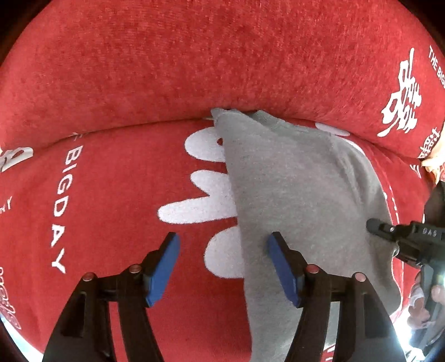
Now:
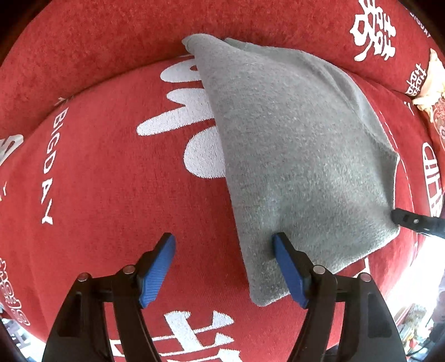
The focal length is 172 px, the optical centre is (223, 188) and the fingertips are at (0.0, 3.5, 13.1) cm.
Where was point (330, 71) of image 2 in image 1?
[352, 160]
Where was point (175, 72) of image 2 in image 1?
[200, 143]
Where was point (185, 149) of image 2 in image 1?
[206, 247]
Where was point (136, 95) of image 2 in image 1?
[157, 164]
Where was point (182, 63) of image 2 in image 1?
[208, 131]
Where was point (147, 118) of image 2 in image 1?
[169, 201]
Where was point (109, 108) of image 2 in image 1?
[129, 171]
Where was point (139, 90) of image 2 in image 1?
[161, 157]
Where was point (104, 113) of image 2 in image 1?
[122, 176]
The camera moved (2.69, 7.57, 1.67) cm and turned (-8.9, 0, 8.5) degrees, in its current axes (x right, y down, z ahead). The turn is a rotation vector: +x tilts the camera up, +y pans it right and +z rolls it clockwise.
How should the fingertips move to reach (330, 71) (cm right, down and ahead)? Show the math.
In image 1: (352, 160)
Lens distortion: too large to triangulate
Depth ≈ 16.9 cm
Right of the camera ≈ 15.6 cm
Down from the camera ≈ -17.1 cm
From the fingertips = (right, down, depth) - fingertips = (15.6, -17.1, 16.9) - (0.0, 3.5, 13.1) = (15.6, -20.6, 3.8) cm
Is that point where the fingertips would close? no
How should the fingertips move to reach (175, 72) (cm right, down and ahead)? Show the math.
In image 1: (200, 143)
Lens distortion: too large to triangulate
Depth ≈ 19.6 cm
Right of the camera ≈ -6.8 cm
Down from the camera ≈ -16.5 cm
From the fingertips = (right, down, depth) - fingertips = (-6.8, -16.5, 19.6) - (0.0, 3.5, 13.1) = (-6.8, -20.0, 6.5) cm
Is that point where the fingertips would close? no
